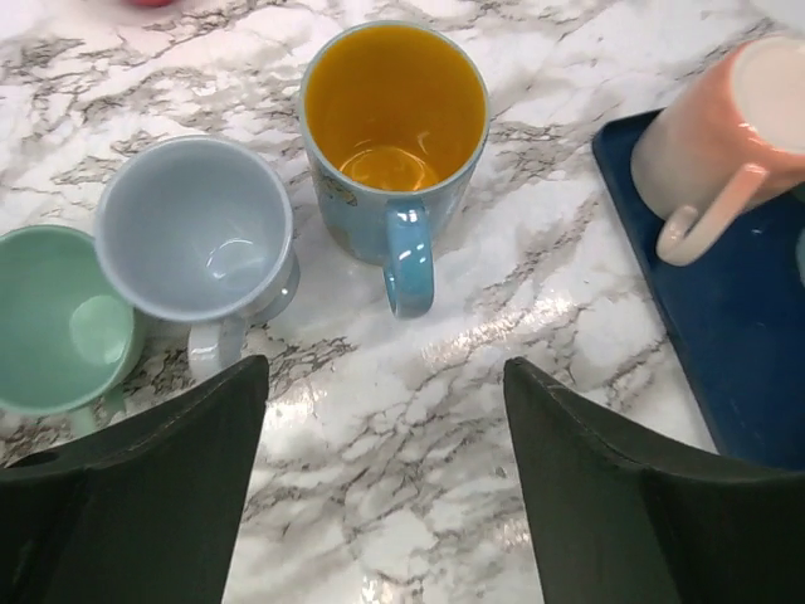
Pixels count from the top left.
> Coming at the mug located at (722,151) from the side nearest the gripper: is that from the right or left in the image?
Left
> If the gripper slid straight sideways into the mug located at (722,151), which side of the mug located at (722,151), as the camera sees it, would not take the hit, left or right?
Right
